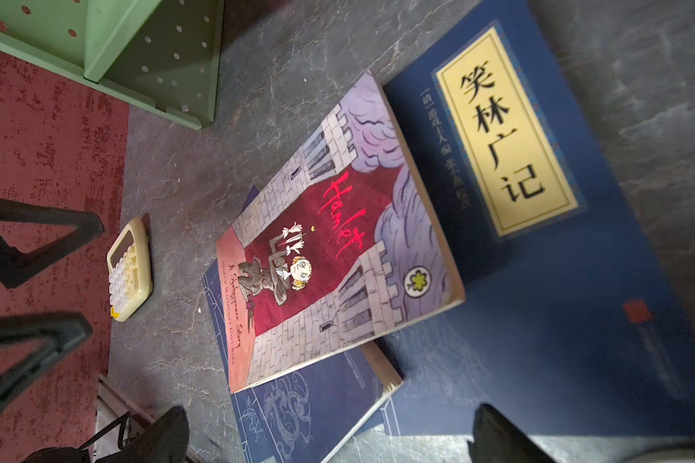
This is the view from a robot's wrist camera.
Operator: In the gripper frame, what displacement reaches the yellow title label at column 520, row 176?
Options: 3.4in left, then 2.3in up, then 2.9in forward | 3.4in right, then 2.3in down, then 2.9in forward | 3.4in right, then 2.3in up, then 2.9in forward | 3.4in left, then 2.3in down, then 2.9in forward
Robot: 3.4in right, then 2.3in up, then 2.9in forward
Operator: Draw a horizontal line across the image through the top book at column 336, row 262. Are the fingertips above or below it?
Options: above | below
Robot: below
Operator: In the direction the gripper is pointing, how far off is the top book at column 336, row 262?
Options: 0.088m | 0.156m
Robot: 0.088m
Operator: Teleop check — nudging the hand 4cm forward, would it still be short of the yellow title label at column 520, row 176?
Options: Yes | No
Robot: Yes
